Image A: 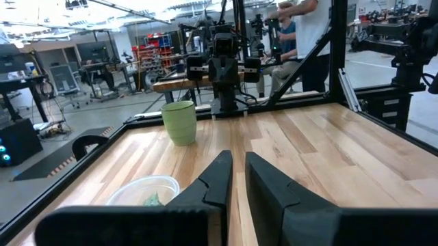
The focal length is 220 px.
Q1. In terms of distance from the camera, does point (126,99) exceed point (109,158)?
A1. yes

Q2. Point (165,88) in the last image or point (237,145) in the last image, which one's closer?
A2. point (237,145) in the last image

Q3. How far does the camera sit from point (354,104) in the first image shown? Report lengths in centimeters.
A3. 64.4

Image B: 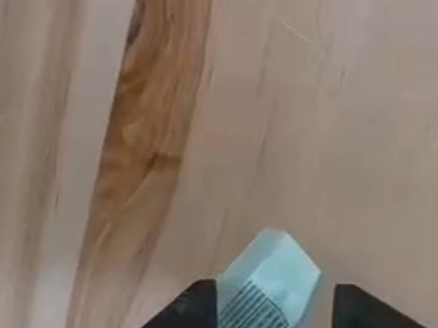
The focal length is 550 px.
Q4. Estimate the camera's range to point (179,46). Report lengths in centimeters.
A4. 10.9

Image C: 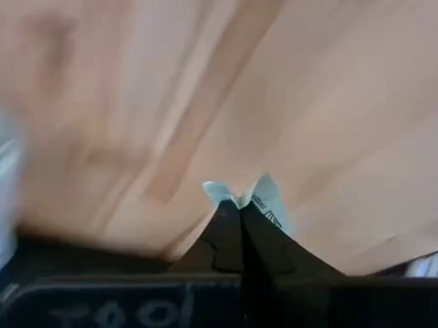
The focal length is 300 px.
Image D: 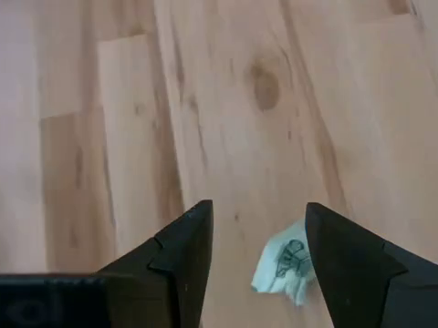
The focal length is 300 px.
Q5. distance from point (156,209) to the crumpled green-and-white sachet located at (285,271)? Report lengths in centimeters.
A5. 8.7

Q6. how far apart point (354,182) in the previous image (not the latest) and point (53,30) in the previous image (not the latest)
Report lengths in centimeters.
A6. 15.8

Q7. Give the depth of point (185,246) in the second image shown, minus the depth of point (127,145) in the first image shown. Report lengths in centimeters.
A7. -52.3

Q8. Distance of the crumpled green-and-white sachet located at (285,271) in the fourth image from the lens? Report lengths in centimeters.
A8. 17.1

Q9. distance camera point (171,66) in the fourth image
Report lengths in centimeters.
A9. 20.9

